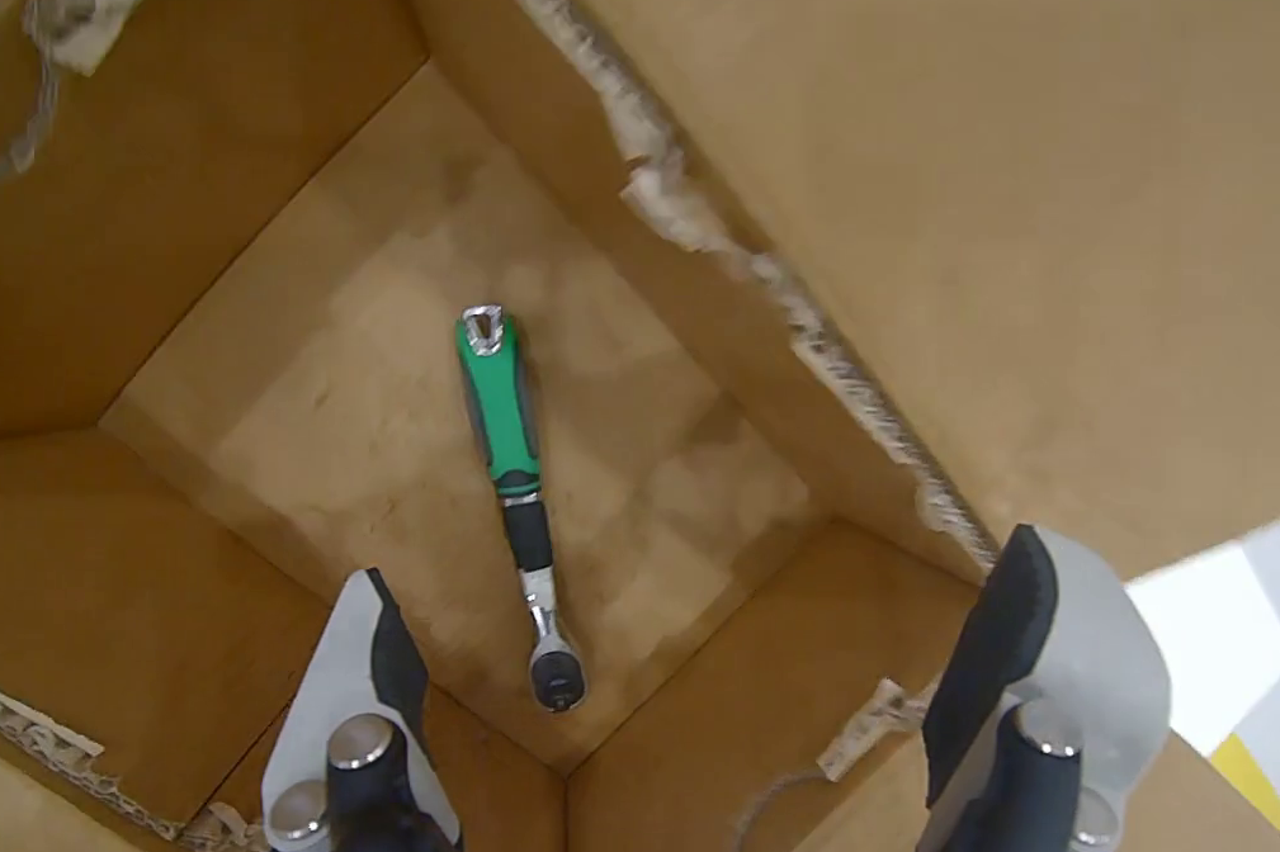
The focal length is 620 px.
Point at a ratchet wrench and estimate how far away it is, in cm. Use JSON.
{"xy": [513, 486], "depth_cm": 29.1}
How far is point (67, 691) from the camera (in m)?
0.172
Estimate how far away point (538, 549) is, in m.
0.302
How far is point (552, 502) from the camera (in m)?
0.314
